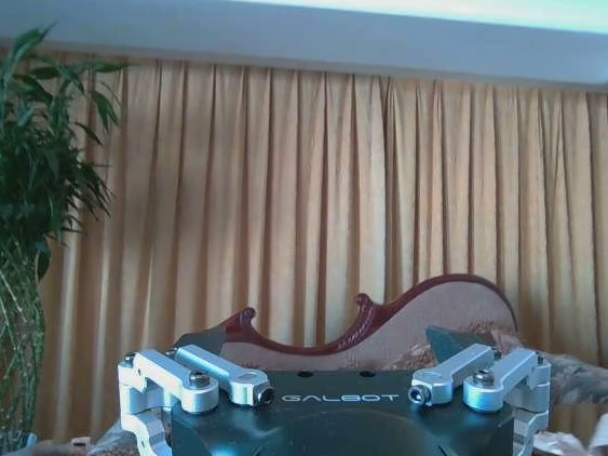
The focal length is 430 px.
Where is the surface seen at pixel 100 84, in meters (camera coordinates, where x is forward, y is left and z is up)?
(2.539, 1.210, 0.853)

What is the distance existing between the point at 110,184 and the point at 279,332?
1.32m

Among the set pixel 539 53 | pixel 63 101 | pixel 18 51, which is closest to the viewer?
pixel 18 51

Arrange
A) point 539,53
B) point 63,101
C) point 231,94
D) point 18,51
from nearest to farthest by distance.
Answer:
1. point 18,51
2. point 63,101
3. point 539,53
4. point 231,94

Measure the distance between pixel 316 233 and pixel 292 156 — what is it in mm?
508

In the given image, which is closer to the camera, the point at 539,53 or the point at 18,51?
the point at 18,51

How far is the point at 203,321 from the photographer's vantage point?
8.158 ft

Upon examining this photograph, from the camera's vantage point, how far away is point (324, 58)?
8.083 feet

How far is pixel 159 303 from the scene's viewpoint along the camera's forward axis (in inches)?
98.58

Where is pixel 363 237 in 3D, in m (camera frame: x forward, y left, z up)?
(2.651, -0.369, -0.058)

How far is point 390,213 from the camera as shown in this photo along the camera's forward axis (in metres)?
2.71

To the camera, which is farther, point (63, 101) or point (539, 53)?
point (539, 53)

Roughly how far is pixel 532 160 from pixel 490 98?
50.5 centimetres

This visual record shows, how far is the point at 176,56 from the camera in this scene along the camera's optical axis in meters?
2.55

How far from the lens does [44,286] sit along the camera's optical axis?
235.4 centimetres

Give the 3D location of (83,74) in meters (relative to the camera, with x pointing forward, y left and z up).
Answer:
(2.534, 1.311, 0.916)

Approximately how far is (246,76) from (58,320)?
182.4cm

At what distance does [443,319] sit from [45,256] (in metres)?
1.89

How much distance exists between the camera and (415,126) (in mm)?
2795

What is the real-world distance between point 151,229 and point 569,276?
8.908ft

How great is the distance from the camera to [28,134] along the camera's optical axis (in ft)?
5.73

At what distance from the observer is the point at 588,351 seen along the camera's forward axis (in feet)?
8.97

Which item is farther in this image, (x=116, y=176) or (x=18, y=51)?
(x=116, y=176)
